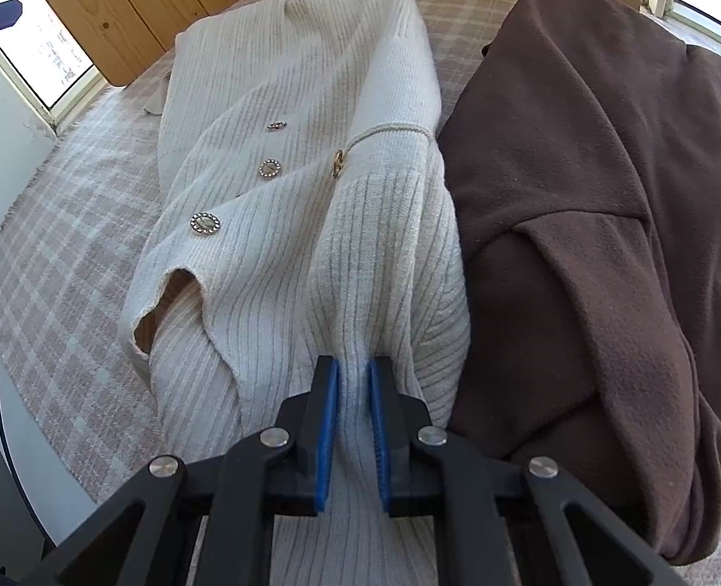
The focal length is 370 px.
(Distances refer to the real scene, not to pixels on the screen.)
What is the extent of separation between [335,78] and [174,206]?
12.2cm

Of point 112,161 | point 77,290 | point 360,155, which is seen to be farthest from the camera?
point 112,161

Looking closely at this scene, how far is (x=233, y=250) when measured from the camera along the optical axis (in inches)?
5.53

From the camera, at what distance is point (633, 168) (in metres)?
0.113

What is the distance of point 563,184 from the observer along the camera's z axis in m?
0.120

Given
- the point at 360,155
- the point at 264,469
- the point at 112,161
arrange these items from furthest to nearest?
1. the point at 112,161
2. the point at 360,155
3. the point at 264,469

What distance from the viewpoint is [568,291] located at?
0.328 feet

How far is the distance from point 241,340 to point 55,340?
7.52 inches

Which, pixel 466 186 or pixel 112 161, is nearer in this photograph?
pixel 466 186

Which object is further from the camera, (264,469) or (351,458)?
(351,458)

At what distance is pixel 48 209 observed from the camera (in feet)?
0.891

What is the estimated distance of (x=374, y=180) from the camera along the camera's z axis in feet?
0.365

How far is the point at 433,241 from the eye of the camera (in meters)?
0.109

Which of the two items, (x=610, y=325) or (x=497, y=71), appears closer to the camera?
(x=610, y=325)

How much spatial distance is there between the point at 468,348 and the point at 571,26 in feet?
0.737

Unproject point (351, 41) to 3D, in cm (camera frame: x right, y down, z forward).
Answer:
(-0.5, -16.5, 20.0)

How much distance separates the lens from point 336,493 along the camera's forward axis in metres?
0.097

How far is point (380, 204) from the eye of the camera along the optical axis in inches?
4.28

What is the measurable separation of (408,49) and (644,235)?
139 mm

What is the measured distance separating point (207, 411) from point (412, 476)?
0.086 meters

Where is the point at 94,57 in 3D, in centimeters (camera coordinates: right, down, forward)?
(-33.9, -29.2, 29.7)

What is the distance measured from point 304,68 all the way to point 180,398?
0.206m

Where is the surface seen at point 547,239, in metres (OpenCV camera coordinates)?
(0.060, -0.017, 0.106)
